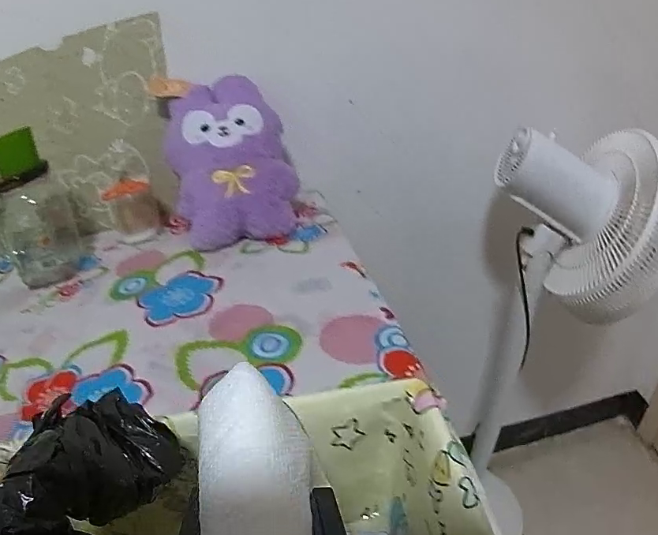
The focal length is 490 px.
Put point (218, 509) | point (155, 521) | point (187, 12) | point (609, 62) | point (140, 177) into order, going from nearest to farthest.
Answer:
point (218, 509), point (155, 521), point (187, 12), point (140, 177), point (609, 62)

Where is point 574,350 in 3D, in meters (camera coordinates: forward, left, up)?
(0.981, -0.554, -0.154)

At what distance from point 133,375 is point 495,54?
65.0 centimetres

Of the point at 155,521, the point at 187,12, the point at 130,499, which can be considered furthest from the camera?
the point at 187,12

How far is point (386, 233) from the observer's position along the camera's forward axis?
749mm

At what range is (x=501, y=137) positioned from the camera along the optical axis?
71.6cm

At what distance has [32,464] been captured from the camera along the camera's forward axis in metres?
0.111

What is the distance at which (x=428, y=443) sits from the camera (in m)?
0.164

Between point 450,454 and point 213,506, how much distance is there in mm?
96

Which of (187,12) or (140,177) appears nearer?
(187,12)

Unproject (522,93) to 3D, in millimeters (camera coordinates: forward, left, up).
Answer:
(689, -304, 284)

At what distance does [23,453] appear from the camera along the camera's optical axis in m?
0.117

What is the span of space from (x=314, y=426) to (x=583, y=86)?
0.777 meters

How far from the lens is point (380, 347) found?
1.190 ft

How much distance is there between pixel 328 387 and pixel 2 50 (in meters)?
0.588

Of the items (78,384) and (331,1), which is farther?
(331,1)

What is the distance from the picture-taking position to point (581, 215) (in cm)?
57.9

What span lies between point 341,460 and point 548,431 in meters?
1.137

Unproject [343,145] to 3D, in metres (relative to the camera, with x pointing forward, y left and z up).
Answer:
(0.672, -0.023, 0.172)

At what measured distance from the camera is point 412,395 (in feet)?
0.594

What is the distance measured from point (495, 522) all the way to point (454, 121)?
649 millimetres

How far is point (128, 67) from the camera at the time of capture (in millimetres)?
555

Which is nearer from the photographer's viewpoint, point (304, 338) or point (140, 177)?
point (304, 338)
